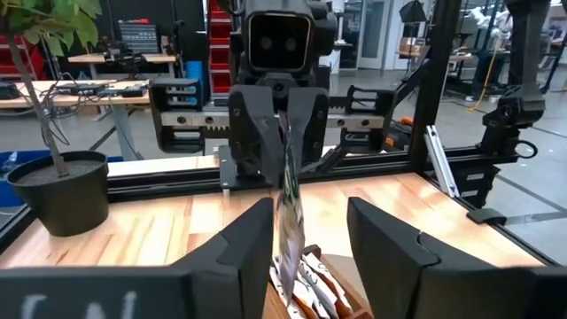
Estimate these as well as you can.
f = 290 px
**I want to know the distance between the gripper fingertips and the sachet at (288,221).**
Around 2.3cm

